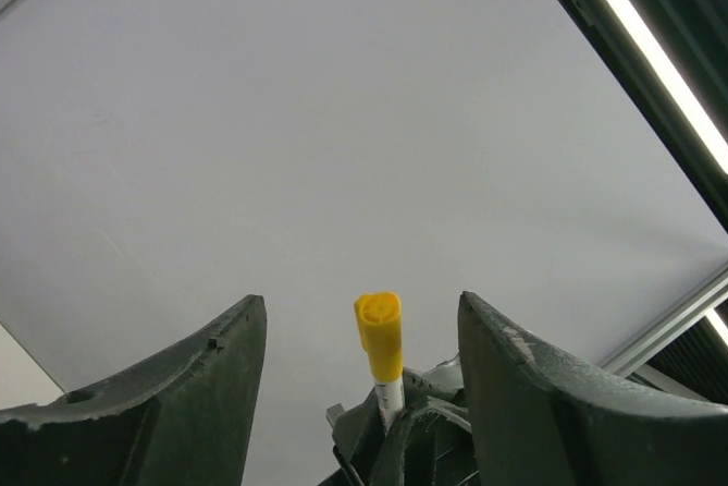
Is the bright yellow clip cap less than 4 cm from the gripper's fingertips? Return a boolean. True
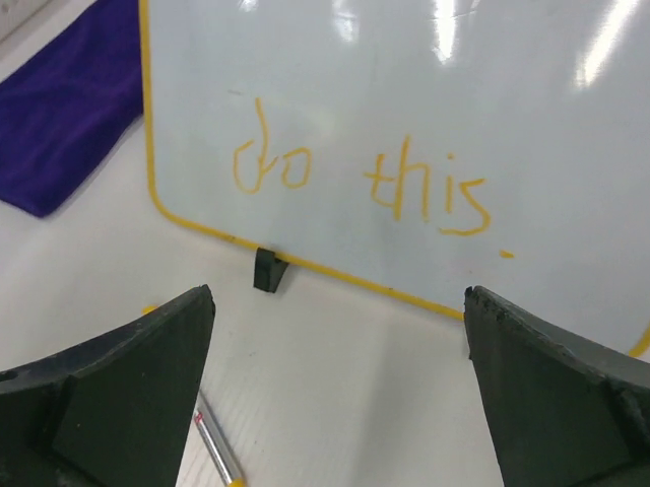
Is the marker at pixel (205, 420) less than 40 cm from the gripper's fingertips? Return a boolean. True
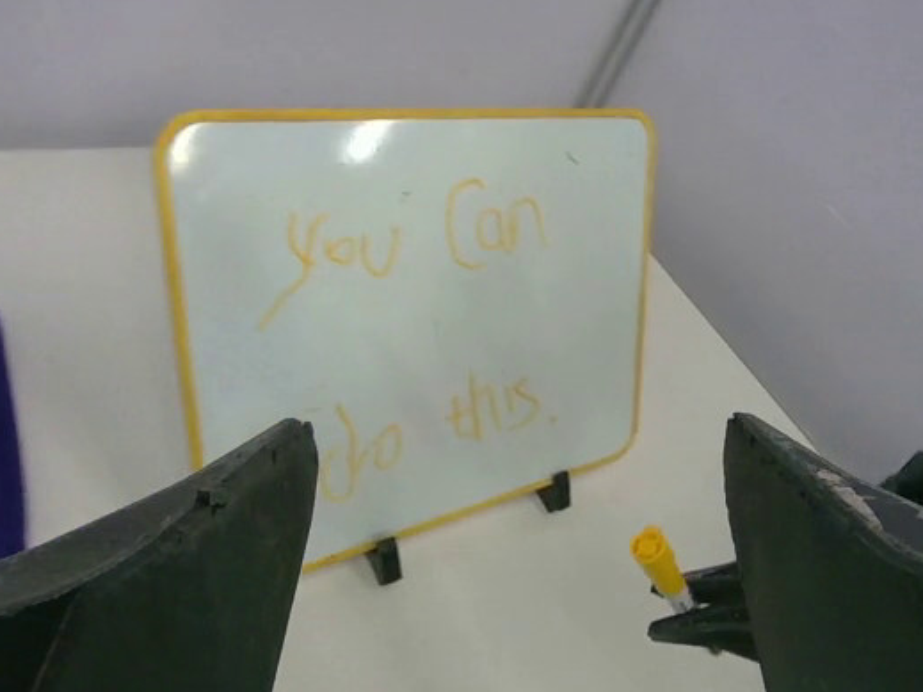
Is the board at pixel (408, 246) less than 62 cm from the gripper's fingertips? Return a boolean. True
